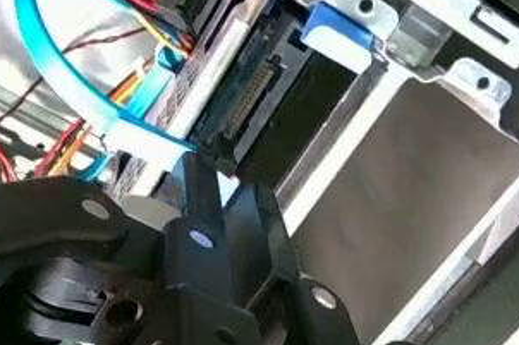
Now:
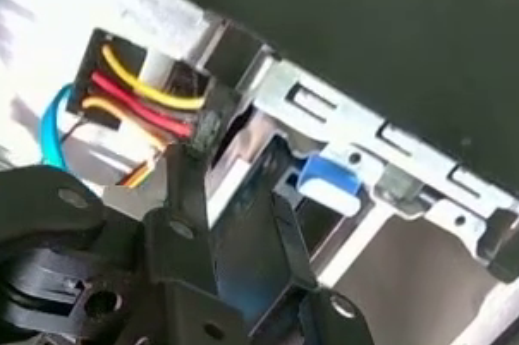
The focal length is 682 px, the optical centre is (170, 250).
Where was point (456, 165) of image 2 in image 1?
[480, 3]
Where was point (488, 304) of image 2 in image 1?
[514, 181]
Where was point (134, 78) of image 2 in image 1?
out of view
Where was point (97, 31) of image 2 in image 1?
out of view
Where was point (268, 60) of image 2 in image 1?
out of view
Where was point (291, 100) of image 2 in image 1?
out of view
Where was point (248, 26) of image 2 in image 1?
out of view
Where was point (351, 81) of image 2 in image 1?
out of view
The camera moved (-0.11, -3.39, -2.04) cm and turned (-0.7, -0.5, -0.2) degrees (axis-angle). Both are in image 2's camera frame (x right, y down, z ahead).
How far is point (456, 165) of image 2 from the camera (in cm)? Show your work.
Match in image 1: (480, 3)
Lens distortion: small
Corrected for the turn = (480, 3) rotated by (0.7, 0.5, 0.2) degrees = (490, -6)
Disparity in y = -6 − 165 = -171 px
Pixels from centre = -6 − 250 = -256 px
Depth = (focal length × move down − pixels from centre × move ahead) ÷ disparity = (682 × (-3.39) − (-256) × (-2.04)) ÷ (-171) = (-2311.98 − 522.24) ÷ (-171) = -2834.22 ÷ (-171) = 16.6 cm
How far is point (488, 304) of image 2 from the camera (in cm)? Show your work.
Match in image 1: (514, 181)
Lens distortion: small
Corrected for the turn = (514, 181) rotated by (0.7, 0.5, 0.2) degrees = (522, 173)
Disparity in y = 173 − 304 = -131 px
Pixels from centre = 173 − 250 = -77 px
Depth = (focal length × move down − pixels from centre × move ahead) ÷ disparity = (682 × (-3.39) − (-77) × (-2.04)) ÷ (-131) = (-2311.98 − 157.08) ÷ (-131) = -2469.06 ÷ (-131) = 18.8 cm
